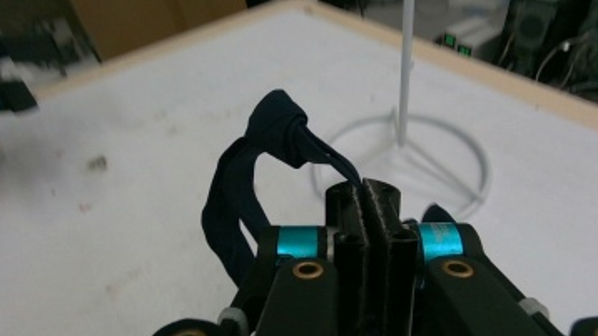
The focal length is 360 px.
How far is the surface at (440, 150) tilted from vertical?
around 89 deg
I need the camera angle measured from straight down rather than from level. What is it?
around 49 deg
